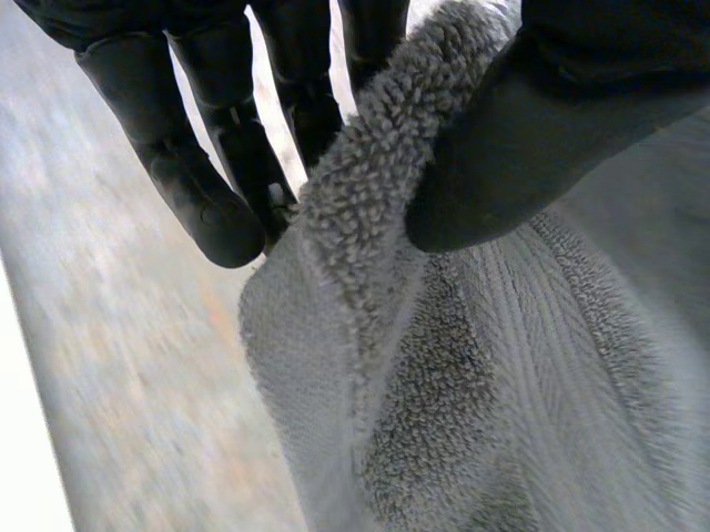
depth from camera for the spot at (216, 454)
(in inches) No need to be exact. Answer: From the lens, the spot at (216, 454) is about 19 inches away.
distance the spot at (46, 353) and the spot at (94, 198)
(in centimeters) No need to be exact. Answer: A string stretched from the spot at (46, 353) to the spot at (94, 198) would measure 21 centimeters.
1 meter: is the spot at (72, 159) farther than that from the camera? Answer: nope
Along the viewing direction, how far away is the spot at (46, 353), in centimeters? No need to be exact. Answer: The spot at (46, 353) is at a depth of 53 centimeters.
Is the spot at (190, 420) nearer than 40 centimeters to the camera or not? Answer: nope
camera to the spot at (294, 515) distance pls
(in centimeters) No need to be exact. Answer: From where the picture was taken, the spot at (294, 515) is about 48 centimeters away.
